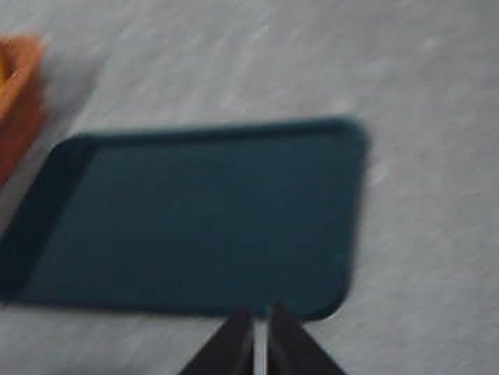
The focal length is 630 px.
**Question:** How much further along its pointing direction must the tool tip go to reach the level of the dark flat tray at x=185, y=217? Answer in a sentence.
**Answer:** The along-axis distance from the fingertips to the dark flat tray at x=185, y=217 works out to 294 mm.

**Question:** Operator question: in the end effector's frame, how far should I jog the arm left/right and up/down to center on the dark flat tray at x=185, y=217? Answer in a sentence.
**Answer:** To line the gripper up with the dark flat tray at x=185, y=217 in its own frame, it should move 50 mm to the left and 115 mm down.

